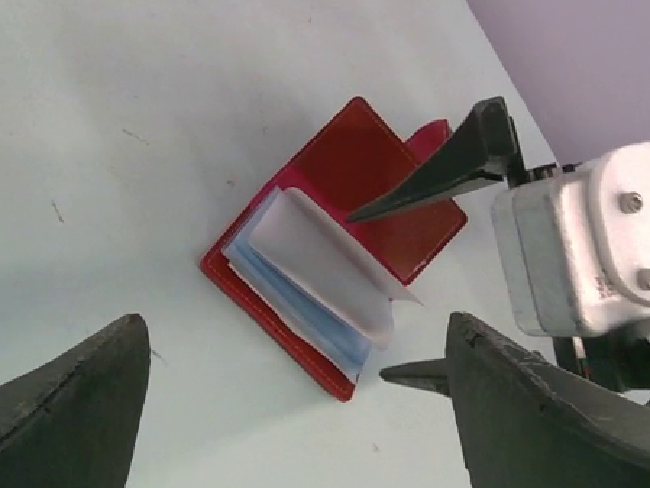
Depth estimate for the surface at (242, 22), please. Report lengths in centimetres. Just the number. 42.7
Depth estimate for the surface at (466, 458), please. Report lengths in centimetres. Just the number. 13.3
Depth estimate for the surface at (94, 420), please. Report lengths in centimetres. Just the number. 10.8
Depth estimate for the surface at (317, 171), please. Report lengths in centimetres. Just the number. 36.3
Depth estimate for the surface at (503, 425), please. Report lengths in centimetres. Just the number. 10.9
